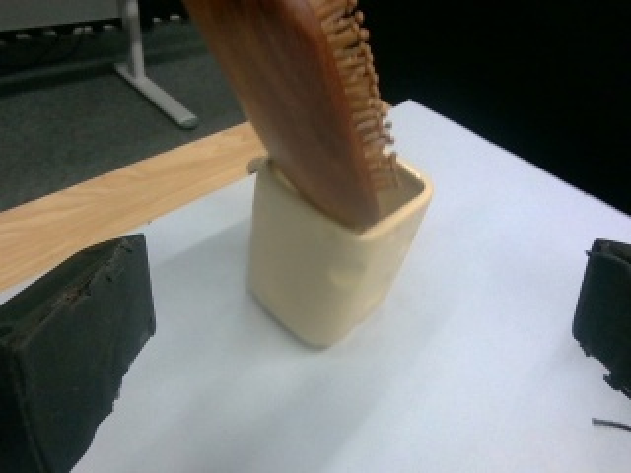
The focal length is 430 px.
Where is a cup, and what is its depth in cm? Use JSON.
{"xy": [340, 263], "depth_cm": 22.3}
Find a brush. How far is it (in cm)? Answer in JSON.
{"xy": [308, 101], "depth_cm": 14.7}
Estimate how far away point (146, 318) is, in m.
0.088
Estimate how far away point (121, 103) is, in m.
1.556
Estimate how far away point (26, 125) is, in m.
1.378
